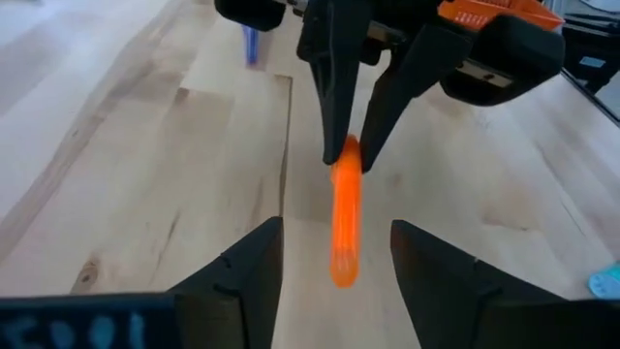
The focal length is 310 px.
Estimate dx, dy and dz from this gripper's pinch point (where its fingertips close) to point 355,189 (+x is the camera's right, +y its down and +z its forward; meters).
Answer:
(0.008, -0.014, 0.024)

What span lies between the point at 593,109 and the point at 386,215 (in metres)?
0.34

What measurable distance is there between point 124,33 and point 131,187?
186 millimetres

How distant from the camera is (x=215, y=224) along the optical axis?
16.4 centimetres

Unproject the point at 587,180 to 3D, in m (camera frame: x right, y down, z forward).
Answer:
(0.230, 0.003, 0.260)

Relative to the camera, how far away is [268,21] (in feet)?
0.62

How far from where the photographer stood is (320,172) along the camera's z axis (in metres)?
0.21

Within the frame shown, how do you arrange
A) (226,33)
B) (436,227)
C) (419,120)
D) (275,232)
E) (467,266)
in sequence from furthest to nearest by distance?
(226,33), (419,120), (436,227), (275,232), (467,266)

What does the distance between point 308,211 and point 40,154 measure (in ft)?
0.51

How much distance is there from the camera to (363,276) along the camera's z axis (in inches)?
6.12

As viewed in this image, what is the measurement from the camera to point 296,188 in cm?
19.3

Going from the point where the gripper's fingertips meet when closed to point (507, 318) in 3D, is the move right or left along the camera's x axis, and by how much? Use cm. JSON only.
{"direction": "right", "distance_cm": 2.3}

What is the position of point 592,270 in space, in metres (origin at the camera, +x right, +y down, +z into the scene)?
(0.173, 0.058, 0.192)

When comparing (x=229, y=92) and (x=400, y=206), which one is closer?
(x=400, y=206)

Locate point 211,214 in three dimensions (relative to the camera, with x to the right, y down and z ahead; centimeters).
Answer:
(-5.4, 2.0, 16.8)

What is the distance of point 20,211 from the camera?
0.491 feet

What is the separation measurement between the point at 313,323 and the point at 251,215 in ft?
0.22

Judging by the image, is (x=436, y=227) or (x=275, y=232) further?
(x=436, y=227)

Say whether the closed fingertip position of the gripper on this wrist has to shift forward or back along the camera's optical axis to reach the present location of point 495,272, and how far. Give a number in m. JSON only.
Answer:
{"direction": "back", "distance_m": 0.041}

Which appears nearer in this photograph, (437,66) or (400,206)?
(437,66)

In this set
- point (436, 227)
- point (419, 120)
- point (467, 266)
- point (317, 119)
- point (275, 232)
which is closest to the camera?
point (467, 266)

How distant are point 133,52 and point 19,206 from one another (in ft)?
0.53

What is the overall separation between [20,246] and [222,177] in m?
0.10

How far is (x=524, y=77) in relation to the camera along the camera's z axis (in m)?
0.17

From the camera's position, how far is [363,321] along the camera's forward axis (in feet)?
0.46

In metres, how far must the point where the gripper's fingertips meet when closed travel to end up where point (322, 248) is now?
0.06

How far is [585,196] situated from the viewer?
0.24 meters
